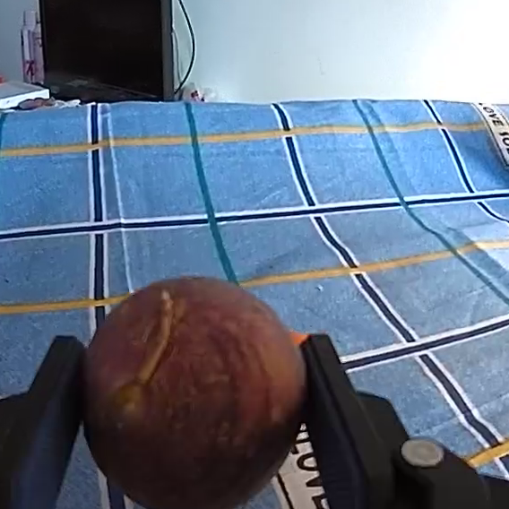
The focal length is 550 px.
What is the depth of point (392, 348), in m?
0.26
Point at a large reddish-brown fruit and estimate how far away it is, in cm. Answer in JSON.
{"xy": [194, 395], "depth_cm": 8.9}
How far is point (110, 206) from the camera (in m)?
0.38
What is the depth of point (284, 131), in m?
0.44
